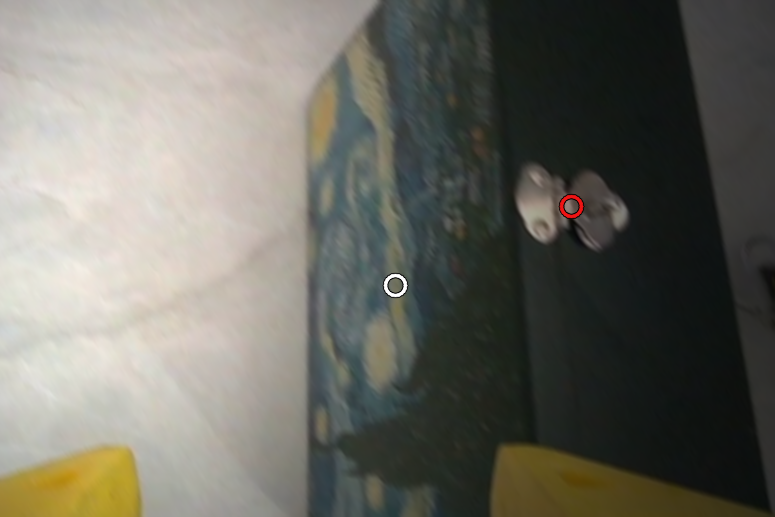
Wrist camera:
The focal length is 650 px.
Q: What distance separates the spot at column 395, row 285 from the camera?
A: roughly 0.247 meters
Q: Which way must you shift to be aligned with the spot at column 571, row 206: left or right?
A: right
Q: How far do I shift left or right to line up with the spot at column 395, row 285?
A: right by 0.032 meters
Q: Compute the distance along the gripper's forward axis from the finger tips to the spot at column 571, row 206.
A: roughly 0.105 meters
